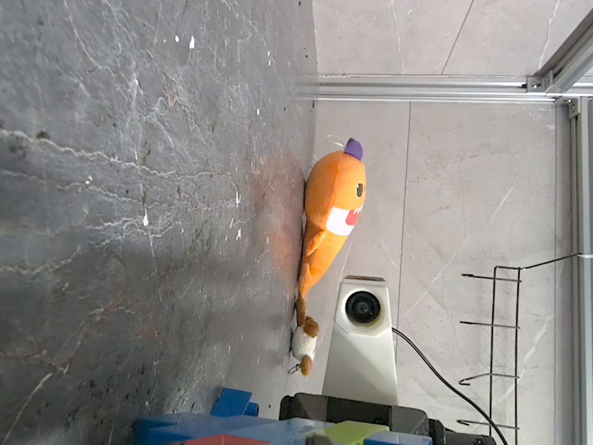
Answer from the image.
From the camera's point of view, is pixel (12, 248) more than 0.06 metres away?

Yes.

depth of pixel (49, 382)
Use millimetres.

Its depth is about 100 millimetres.

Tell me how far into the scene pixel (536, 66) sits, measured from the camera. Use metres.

Estimated at 0.784 metres.

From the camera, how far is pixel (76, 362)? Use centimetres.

Approximately 11.2 centimetres.

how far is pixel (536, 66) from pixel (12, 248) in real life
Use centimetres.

~87.3 centimetres

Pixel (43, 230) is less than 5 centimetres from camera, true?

No.

